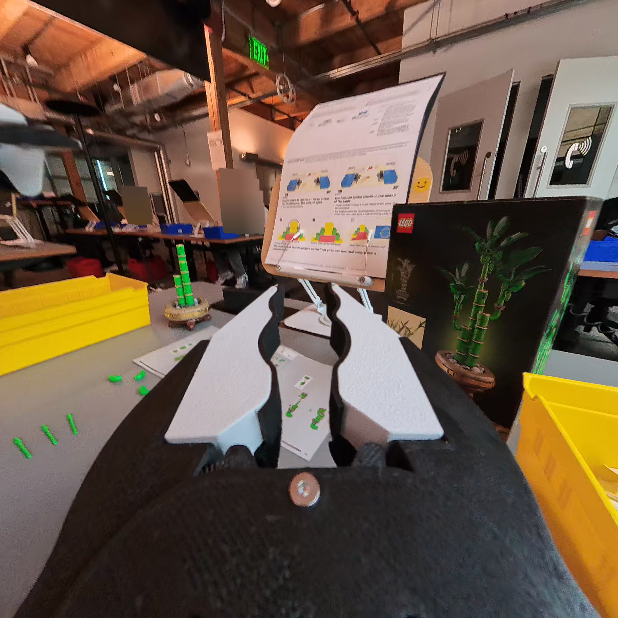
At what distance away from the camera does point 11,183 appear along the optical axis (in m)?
0.254

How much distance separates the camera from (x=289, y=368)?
447mm

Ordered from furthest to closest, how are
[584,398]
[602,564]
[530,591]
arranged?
[584,398] → [602,564] → [530,591]

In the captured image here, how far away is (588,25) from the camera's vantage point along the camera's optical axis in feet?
8.913

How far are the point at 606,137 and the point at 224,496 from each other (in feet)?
15.721

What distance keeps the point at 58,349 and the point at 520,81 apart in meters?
4.837

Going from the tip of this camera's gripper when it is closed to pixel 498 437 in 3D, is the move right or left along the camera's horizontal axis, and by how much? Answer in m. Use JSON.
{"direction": "right", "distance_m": 0.048}

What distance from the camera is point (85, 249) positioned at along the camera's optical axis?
13.407 ft

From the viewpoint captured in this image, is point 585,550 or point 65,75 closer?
point 585,550

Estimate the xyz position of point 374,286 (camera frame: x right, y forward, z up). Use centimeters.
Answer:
(11.7, 46.3, 4.0)

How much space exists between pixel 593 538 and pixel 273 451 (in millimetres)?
250

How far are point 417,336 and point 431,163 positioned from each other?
14.484 ft

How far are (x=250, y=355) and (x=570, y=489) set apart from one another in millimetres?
244

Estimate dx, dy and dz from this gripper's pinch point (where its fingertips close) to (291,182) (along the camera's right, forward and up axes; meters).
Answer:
(-0.037, 0.411, 0.262)

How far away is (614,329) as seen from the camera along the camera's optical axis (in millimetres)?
1752

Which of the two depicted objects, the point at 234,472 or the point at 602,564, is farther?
the point at 602,564

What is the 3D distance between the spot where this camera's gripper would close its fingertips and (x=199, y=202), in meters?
2.710

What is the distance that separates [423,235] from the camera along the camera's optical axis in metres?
0.324

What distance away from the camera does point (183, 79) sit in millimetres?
3693

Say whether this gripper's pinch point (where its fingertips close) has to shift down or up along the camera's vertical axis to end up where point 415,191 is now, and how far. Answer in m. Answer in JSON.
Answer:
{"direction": "up", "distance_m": 0.184}

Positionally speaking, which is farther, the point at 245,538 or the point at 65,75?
the point at 65,75

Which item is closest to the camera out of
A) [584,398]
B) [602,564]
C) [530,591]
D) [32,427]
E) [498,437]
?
[530,591]

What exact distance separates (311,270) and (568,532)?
0.442 meters

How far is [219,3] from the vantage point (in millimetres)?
2968

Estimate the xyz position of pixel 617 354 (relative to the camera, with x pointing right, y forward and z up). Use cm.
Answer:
(207.4, 174.5, -30.4)

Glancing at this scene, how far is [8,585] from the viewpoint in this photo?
0.192 metres

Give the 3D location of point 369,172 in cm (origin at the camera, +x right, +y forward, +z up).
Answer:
(11.0, 47.2, 24.9)
